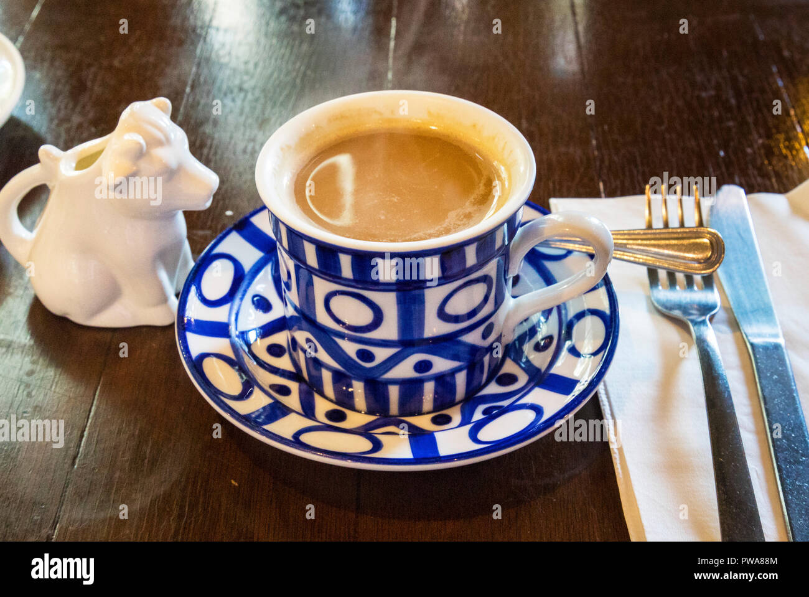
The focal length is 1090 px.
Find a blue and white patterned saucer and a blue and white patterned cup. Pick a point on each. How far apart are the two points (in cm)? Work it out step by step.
Blue and white patterned saucer: at (355, 439), depth ≈ 35.7 cm
Blue and white patterned cup: at (413, 285), depth ≈ 34.3 cm
Gap across the image ≈ 5.4 cm
Depth gap = 35.7 - 34.3 = 1.4 cm
Distance = sqrt(gap across the image^2 + depth gap^2) = sqrt(5.4^2 + 1.4^2) = 5.6 cm
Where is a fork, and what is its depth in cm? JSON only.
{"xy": [714, 386], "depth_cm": 37.9}
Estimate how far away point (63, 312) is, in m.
0.422
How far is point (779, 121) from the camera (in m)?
0.520
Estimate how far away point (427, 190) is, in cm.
39.4
